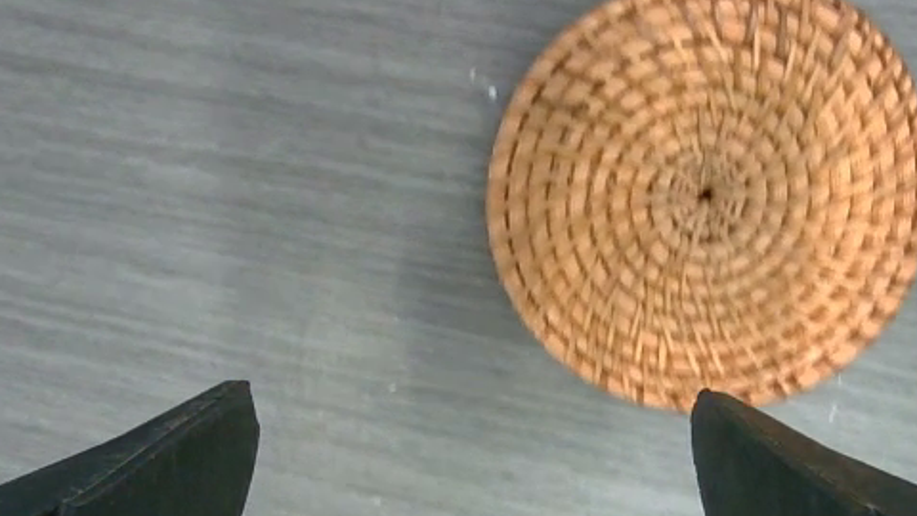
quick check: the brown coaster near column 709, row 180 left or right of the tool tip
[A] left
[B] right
[B]
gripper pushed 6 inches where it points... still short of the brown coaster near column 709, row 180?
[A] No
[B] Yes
[A]
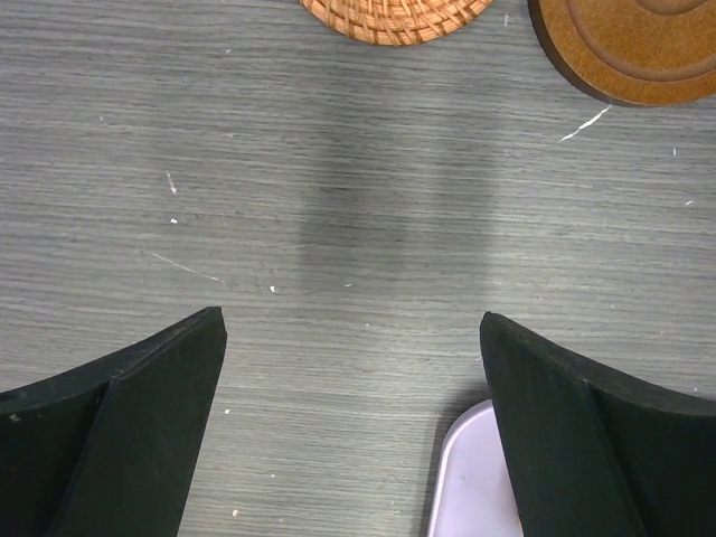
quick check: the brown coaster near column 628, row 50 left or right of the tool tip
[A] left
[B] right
[B]
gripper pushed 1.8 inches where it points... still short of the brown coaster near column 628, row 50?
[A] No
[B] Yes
[B]
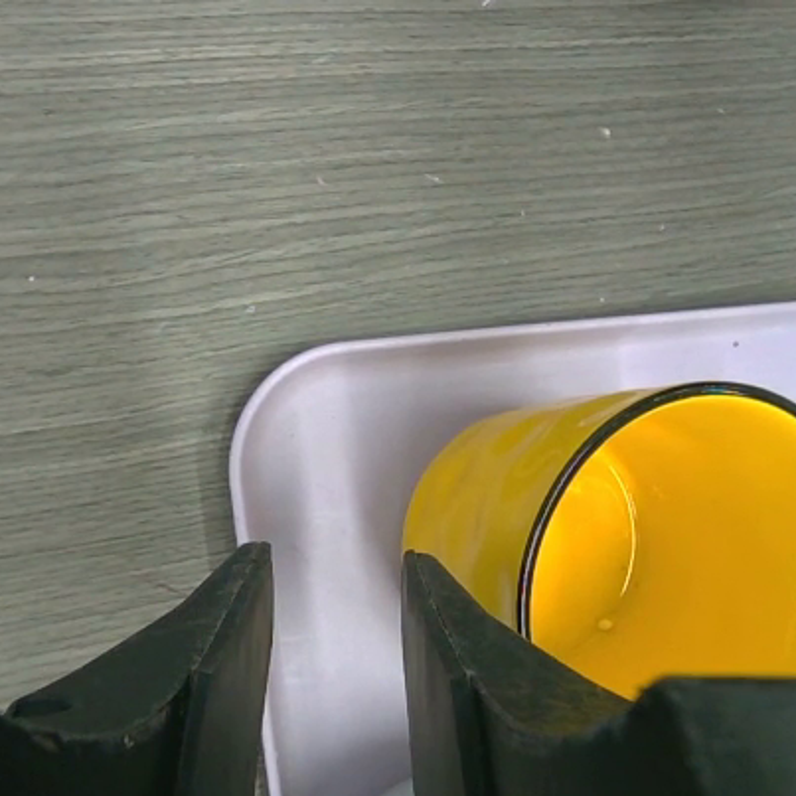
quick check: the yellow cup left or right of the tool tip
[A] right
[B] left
[A]
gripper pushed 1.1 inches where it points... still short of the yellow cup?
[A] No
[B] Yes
[B]
